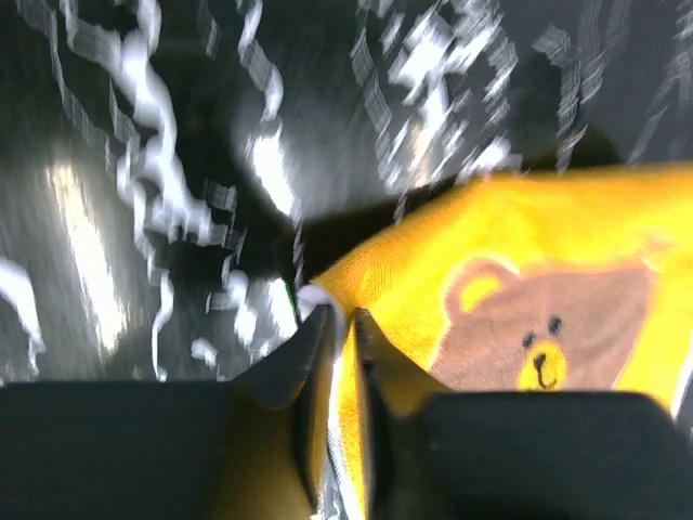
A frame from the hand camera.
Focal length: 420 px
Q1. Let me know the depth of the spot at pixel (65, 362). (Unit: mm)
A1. Approximately 147 mm.

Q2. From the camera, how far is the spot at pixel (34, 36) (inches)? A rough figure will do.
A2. Its depth is about 4 in.

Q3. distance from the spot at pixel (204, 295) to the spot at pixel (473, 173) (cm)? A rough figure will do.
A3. ~12 cm

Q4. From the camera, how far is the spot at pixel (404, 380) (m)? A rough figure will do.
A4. I'd estimate 0.08 m.

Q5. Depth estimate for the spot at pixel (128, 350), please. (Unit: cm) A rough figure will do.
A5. 15 cm from the camera.

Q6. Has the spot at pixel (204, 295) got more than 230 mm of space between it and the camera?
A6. No

